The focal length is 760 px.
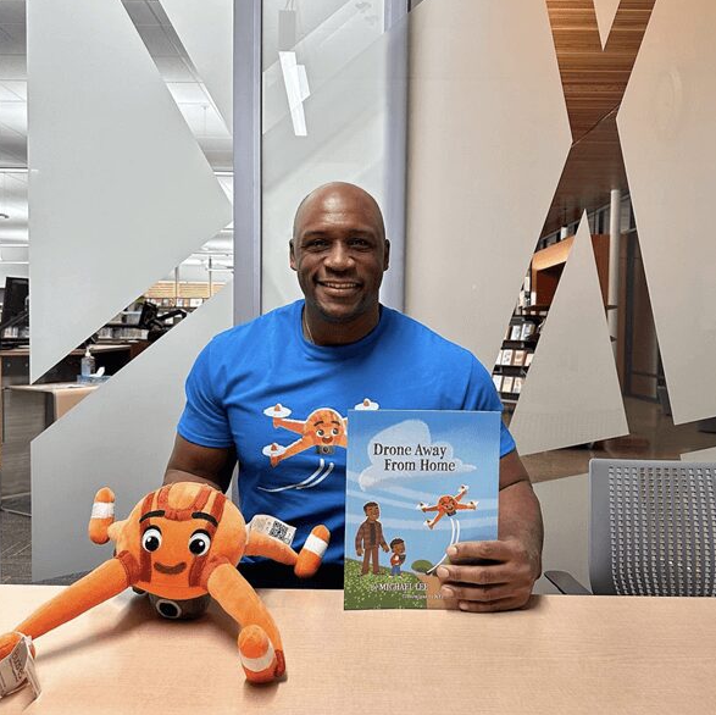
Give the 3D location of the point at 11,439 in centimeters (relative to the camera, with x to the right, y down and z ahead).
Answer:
(-120, 29, 265)

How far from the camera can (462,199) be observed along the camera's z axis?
106 inches

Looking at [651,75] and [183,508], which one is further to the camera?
[651,75]

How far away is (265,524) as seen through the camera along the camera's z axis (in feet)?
3.77

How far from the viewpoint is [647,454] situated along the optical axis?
2.79m

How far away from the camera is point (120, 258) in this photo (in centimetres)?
268

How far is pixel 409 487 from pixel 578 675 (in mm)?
313

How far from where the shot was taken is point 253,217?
2.69m

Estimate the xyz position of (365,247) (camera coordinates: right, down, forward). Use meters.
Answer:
(0.02, -0.25, 1.71)

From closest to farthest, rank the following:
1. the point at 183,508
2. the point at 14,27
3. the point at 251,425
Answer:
the point at 183,508 → the point at 251,425 → the point at 14,27

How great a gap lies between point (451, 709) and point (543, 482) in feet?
6.71

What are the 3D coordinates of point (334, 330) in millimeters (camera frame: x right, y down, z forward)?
(-51, -61, 1695)

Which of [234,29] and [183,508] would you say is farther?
[234,29]

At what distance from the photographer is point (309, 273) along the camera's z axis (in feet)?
5.58

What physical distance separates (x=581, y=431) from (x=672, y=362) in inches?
16.3

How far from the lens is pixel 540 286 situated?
2.70 m

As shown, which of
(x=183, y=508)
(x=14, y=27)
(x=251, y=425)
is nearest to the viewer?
(x=183, y=508)

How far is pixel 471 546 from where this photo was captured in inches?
42.3

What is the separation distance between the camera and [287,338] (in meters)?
1.72

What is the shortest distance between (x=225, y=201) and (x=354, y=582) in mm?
1888

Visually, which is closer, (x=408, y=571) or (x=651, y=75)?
(x=408, y=571)

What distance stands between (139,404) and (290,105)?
3.91 ft

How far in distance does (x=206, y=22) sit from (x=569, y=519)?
7.18 feet
